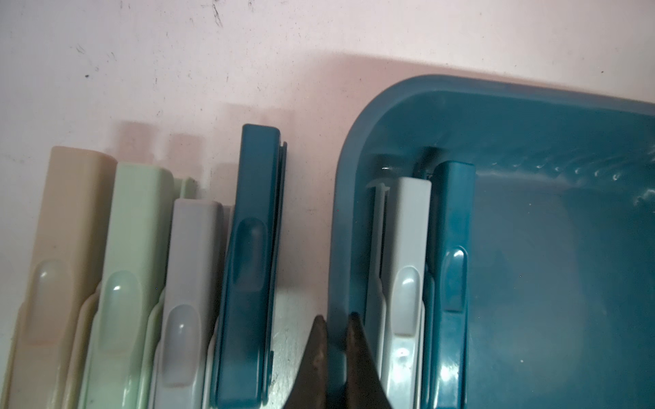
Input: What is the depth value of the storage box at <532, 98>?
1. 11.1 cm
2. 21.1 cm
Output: 1
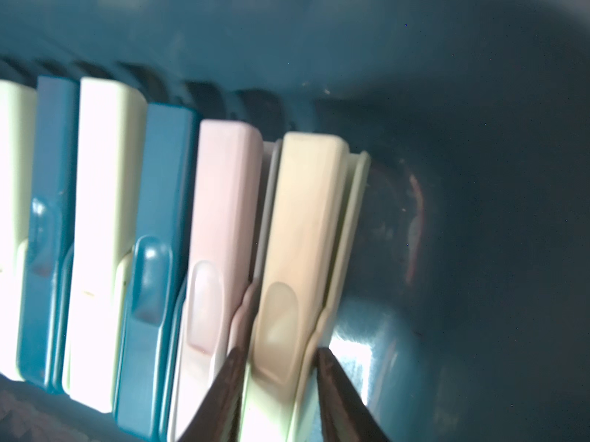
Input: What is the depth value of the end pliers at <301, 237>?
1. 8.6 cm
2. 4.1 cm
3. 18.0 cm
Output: 1
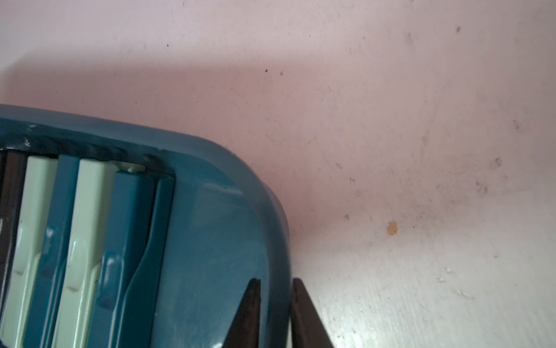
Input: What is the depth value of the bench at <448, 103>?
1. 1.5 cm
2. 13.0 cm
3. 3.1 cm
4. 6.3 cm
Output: 2
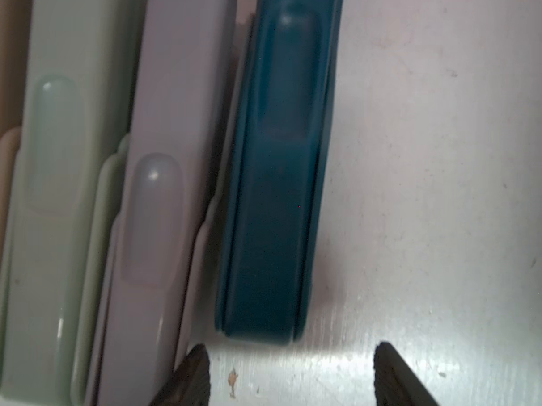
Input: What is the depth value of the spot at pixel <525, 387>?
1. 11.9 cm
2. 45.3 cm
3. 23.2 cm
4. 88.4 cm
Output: 1
